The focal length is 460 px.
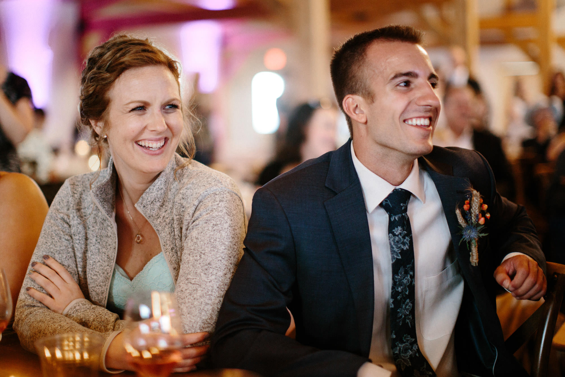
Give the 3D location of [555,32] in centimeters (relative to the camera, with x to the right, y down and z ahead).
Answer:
(680, -386, 1148)

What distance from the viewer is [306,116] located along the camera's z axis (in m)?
3.42

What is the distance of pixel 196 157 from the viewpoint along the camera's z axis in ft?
12.2

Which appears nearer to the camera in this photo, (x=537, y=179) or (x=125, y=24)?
(x=537, y=179)

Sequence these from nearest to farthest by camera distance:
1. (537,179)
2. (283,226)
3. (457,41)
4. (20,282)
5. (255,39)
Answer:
(283,226) < (20,282) < (537,179) < (457,41) < (255,39)

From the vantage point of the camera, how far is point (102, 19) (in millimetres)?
8414

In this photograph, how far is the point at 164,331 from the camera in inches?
30.8

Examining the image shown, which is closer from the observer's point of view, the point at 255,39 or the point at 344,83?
the point at 344,83

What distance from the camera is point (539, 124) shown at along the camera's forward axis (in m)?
5.64

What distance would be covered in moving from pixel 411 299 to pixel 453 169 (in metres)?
0.47

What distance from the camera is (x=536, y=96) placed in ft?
39.3

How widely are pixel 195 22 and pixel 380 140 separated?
8.22m

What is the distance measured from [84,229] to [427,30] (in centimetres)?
899

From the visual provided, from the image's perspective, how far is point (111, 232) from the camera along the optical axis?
1534 mm

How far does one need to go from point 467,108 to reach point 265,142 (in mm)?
7553

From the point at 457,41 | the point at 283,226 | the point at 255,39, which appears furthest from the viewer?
the point at 255,39

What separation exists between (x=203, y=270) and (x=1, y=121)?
1688mm

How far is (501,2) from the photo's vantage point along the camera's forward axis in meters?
10.9

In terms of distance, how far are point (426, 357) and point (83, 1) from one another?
8.29 meters

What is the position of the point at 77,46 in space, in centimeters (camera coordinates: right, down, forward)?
(-358, -248, 805)

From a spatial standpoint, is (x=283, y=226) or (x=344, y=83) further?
(x=344, y=83)

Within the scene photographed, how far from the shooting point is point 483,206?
1.37 metres

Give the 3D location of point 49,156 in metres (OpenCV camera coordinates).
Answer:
(-2.44, -0.33, 4.83)
